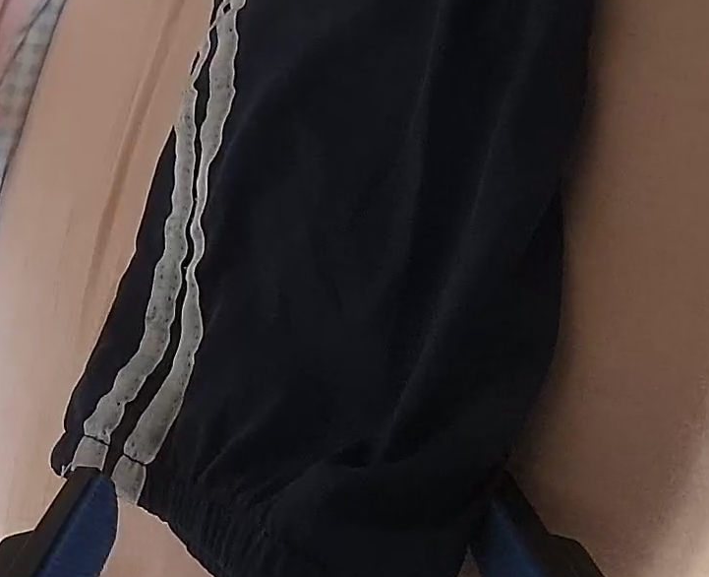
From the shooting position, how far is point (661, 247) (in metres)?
0.108

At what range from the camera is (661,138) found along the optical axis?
110mm

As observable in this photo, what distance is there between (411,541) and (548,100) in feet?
0.298

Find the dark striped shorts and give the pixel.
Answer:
[377,155]

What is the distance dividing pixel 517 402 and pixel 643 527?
36 mm

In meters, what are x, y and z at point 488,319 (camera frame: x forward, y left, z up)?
(0.116, -0.026, -0.006)

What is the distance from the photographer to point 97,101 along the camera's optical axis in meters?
0.449

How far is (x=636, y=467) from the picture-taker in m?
0.104

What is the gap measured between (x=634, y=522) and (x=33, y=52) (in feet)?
2.713

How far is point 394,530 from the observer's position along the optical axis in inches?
4.41

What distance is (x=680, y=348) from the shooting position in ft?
0.335

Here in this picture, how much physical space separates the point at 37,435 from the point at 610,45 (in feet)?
1.570

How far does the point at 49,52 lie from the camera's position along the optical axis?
698 mm

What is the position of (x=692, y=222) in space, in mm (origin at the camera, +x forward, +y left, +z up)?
(104, -65, 13)

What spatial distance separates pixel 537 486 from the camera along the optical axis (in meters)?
0.120
